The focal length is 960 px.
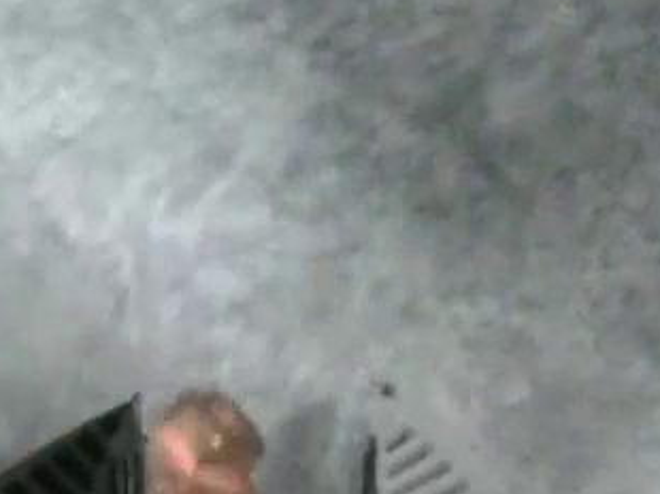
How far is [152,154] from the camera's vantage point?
130 millimetres

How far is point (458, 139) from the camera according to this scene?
5.74 inches

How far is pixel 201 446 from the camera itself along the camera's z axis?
0.397 feet

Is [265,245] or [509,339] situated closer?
[265,245]

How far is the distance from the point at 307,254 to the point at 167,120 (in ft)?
0.10

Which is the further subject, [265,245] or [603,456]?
[603,456]

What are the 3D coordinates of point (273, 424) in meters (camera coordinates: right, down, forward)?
(-0.009, 0.029, 0.159)

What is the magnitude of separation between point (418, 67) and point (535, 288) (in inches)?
1.83

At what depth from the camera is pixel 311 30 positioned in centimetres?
13.0

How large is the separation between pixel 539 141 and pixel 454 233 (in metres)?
0.02

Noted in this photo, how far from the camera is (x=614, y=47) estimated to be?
0.15 metres

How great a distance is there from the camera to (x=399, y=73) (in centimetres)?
13.7

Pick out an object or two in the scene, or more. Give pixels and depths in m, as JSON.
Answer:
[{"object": "copper-coloured bolt", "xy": [203, 465], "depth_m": 0.121}]

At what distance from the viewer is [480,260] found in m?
0.16

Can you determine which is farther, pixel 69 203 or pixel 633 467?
pixel 633 467

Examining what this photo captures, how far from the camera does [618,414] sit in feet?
0.60

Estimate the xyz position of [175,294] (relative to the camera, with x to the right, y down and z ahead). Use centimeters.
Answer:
(-2.3, 0.7, 14.2)
